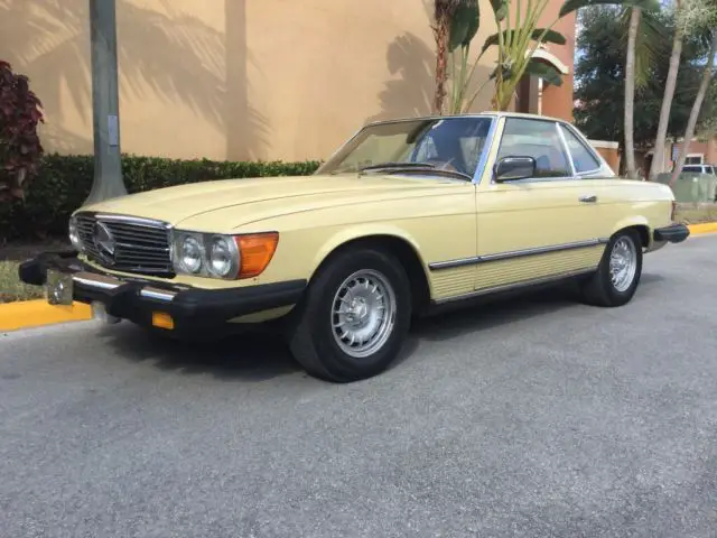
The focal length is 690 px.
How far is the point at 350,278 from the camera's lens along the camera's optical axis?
12.7ft

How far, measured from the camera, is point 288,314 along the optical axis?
375cm

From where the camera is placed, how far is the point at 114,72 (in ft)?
22.7

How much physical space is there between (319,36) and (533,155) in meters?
7.56

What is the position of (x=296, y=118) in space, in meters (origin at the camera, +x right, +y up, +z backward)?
(-1.05, 2.55, -11.61)

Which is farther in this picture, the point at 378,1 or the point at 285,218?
the point at 378,1

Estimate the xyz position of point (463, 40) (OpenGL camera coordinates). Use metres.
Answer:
(1.83, 3.98, -11.96)

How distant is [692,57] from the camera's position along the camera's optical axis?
2034 centimetres

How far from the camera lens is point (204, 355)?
4.51 meters

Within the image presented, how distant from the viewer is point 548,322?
556 cm

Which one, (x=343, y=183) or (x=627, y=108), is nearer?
(x=343, y=183)

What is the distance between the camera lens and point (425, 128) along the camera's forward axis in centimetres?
518

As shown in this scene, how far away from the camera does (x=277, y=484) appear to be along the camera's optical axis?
280 cm

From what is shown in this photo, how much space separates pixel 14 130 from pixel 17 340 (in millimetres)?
2537

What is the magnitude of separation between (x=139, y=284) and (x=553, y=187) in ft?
10.4

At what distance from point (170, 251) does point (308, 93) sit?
28.6 ft

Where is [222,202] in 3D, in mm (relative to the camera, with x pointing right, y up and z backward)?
(-750, 367, -3773)

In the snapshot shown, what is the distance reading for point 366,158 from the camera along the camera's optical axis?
17.4ft

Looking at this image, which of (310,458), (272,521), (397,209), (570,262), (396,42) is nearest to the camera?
(272,521)

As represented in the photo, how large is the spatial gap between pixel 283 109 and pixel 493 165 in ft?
23.9

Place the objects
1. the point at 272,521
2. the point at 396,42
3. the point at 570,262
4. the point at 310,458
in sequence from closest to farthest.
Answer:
1. the point at 272,521
2. the point at 310,458
3. the point at 570,262
4. the point at 396,42

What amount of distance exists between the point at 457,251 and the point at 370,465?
1.81 m

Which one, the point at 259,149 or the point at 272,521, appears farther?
the point at 259,149
